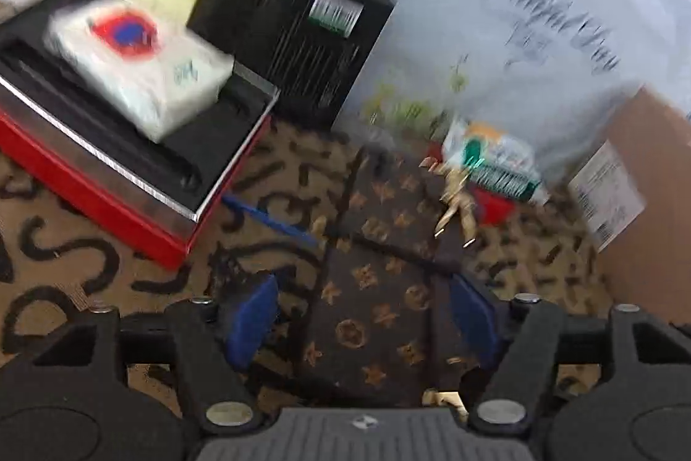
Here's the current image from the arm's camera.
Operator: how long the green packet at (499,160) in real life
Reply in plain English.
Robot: I'd put the green packet at (499,160) at 7.4 centimetres.
